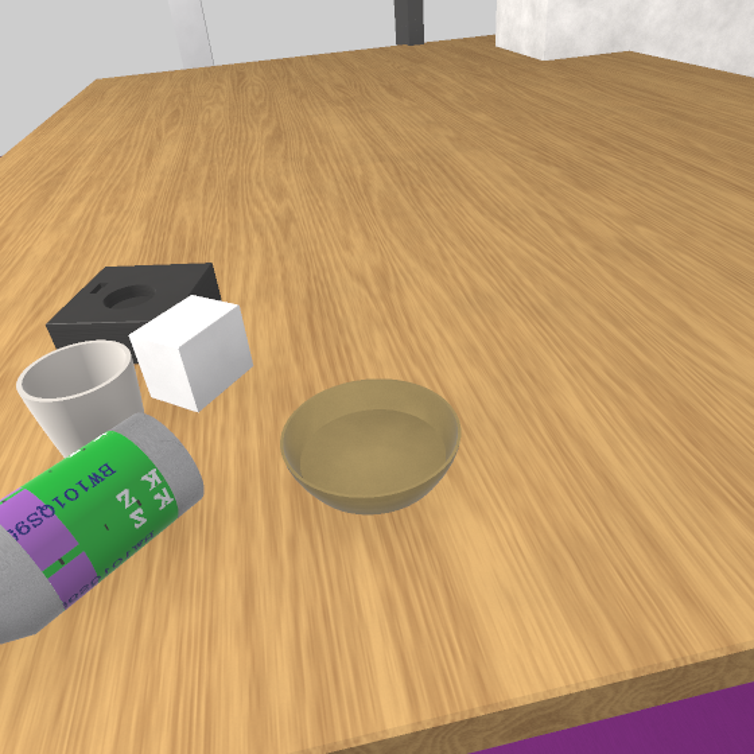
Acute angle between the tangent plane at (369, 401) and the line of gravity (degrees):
26
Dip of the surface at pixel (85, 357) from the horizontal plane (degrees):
85
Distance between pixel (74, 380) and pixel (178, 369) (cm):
5.3
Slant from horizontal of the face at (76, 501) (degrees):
33
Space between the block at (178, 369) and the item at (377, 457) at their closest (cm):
7.0
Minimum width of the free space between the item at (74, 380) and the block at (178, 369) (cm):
2.3
